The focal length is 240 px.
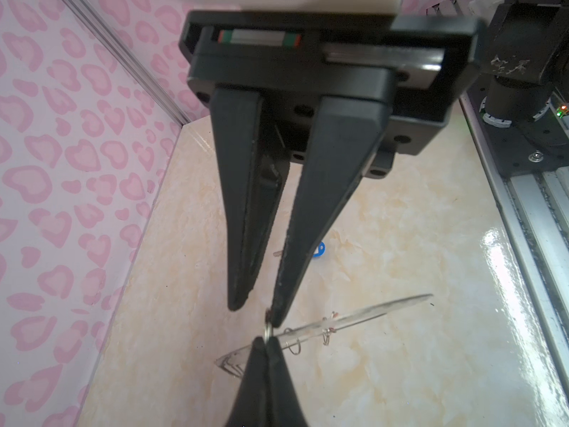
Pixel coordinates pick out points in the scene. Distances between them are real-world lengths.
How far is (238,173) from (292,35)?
0.150 ft

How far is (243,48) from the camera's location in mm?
80

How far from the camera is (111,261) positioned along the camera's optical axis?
21.82 inches

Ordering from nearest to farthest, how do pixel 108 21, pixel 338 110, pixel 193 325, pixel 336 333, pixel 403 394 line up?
pixel 338 110 < pixel 403 394 < pixel 336 333 < pixel 193 325 < pixel 108 21

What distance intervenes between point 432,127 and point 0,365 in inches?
26.22

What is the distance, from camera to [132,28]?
0.592 metres

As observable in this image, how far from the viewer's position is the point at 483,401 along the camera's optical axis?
10.26 inches

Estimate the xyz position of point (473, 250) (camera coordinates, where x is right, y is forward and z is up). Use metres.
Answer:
(0.234, 0.322, -0.044)

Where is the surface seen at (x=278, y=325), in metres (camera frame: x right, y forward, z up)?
(-0.003, 0.092, -0.040)

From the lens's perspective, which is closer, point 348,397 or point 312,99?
point 312,99

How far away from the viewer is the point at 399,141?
4.08 inches

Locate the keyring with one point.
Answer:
(327,332)

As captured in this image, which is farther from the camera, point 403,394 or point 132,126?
point 132,126

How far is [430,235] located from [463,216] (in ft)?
0.154

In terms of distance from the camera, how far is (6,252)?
1.278 ft

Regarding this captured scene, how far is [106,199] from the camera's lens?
560 mm

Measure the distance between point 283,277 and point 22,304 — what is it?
59.5 centimetres

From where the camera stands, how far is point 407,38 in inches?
2.93
